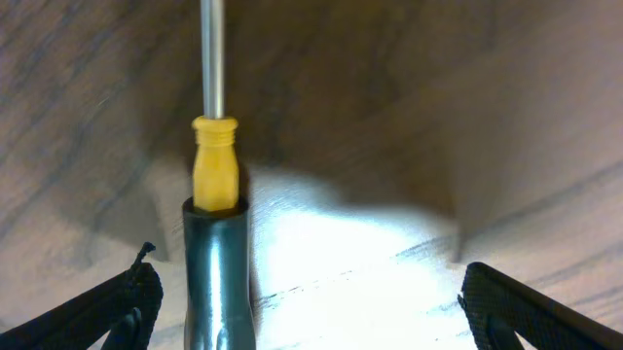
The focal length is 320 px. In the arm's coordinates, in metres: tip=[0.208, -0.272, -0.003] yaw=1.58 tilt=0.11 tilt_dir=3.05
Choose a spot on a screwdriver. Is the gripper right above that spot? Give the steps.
Screwdriver: pixel (219, 330)
Spot straight below the gripper: (307, 270)
Gap right in the image ≈ -0.025 m
Gap up in the image ≈ -0.009 m
Image right, in the arm's axes = (cos(yaw), sin(yaw)) = (cos(1.58), sin(1.58)) = (-0.009, 1.000)
Image up, in the arm's axes = (-sin(yaw), cos(yaw)) = (-1.000, -0.009)
Move = gap right × image right + gap up × image up = -0.025 × (-0.009, 1.000) + (-0.009) × (-1.000, -0.009) = (0.009, -0.025) m
Target = tip + move = (0.208, -0.272) + (0.009, -0.025) = (0.217, -0.297) m
Distance to move = √(0.009² + (-0.025)²) = 0.027 m
Lined up (within 0.02 m)? 0.027 ≥ 0.02, so no
